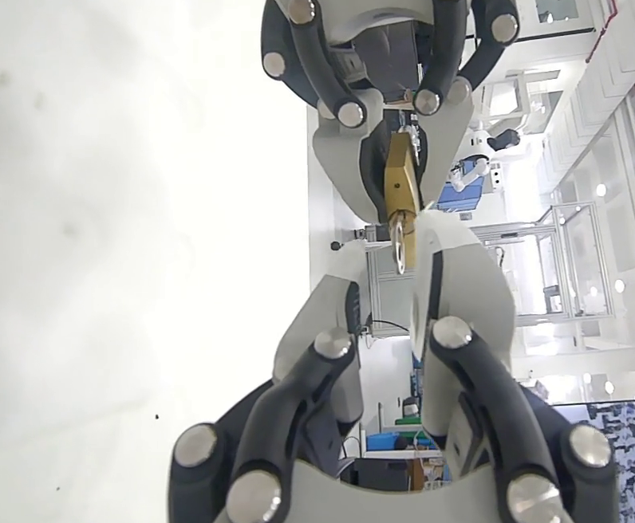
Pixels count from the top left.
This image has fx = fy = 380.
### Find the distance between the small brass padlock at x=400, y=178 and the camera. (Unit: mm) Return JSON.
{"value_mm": 127}

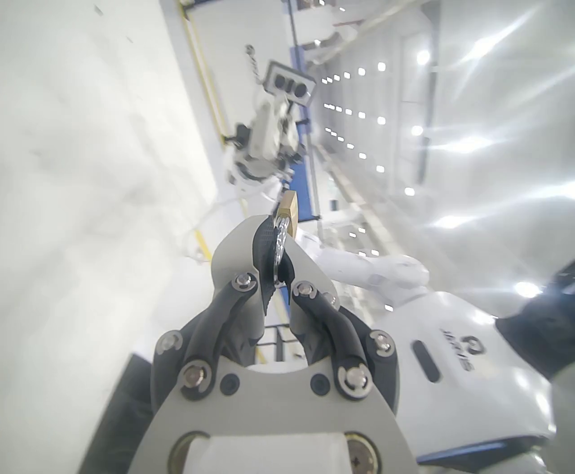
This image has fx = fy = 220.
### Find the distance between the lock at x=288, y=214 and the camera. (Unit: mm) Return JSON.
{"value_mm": 135}

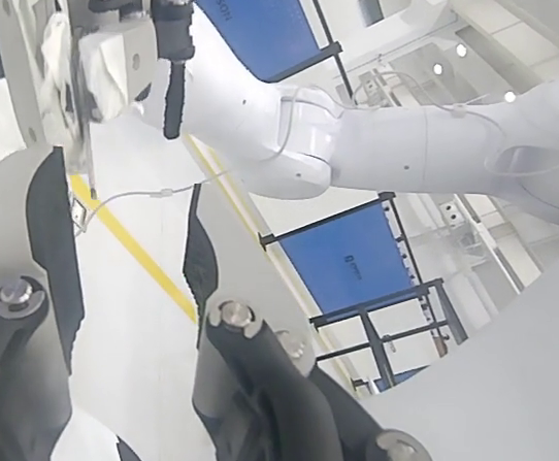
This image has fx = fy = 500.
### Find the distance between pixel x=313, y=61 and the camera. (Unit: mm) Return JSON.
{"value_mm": 3388}

